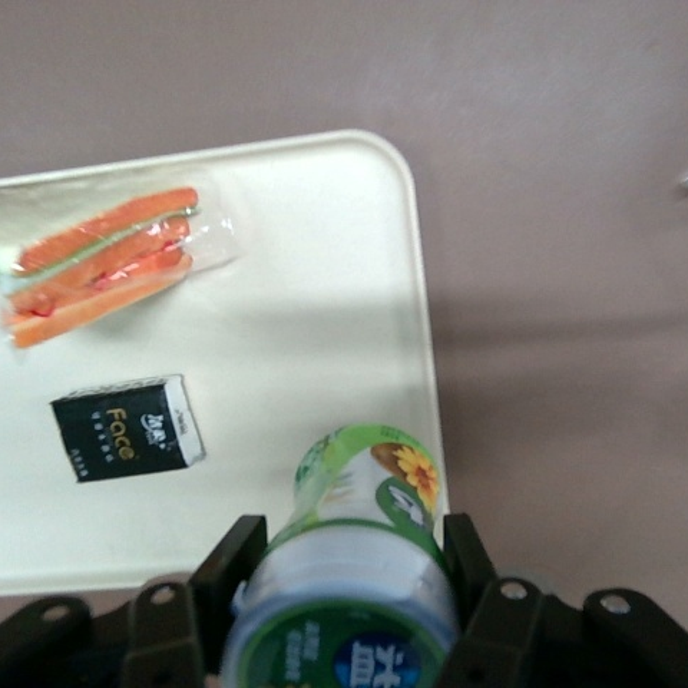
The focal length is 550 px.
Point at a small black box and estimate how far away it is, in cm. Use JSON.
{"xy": [126, 429], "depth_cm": 32.0}
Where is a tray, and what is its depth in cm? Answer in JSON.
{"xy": [298, 340], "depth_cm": 33.0}
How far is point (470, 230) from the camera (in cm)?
30.9
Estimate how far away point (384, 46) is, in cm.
28.8
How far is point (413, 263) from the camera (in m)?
0.31
